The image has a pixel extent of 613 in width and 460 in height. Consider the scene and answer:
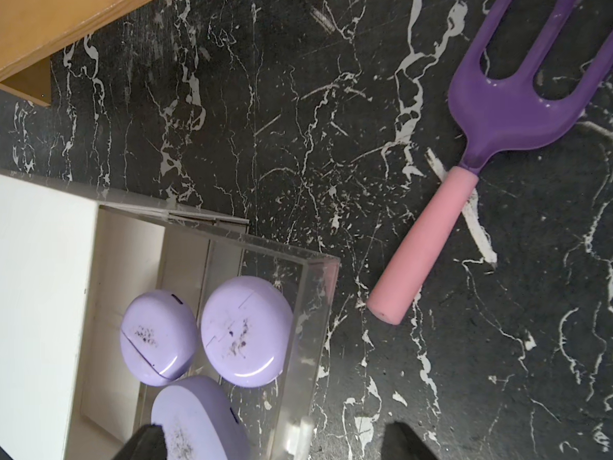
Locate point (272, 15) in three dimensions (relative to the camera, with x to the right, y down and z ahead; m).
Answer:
(-0.031, -0.169, 0.299)

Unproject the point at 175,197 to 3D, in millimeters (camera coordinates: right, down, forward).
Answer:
(-130, -30, 332)

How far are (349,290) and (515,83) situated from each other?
162 mm

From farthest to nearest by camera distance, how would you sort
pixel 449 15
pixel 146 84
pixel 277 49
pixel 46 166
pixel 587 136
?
1. pixel 46 166
2. pixel 146 84
3. pixel 277 49
4. pixel 449 15
5. pixel 587 136

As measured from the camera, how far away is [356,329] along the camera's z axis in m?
0.262

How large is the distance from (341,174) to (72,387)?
0.216 metres

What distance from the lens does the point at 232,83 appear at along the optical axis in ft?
1.023

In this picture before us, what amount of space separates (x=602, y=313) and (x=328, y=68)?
231mm

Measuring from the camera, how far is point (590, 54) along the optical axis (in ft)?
0.720

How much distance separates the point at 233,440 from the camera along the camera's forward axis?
6.54 inches

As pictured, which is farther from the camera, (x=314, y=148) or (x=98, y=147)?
(x=98, y=147)

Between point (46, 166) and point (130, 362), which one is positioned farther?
point (46, 166)

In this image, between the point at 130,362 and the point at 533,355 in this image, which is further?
the point at 533,355

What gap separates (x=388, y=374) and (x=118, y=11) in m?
0.337

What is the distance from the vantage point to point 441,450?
23.8cm

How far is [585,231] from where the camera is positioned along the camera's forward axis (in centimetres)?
21.7

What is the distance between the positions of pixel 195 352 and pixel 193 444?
0.138 feet

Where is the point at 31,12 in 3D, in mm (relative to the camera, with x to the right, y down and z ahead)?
(-262, -193, 313)

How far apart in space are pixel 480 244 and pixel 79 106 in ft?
1.435

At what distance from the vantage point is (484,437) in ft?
0.754

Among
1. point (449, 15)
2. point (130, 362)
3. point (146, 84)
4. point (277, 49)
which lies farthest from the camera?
point (146, 84)

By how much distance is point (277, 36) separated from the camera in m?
0.297

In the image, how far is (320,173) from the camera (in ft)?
0.910
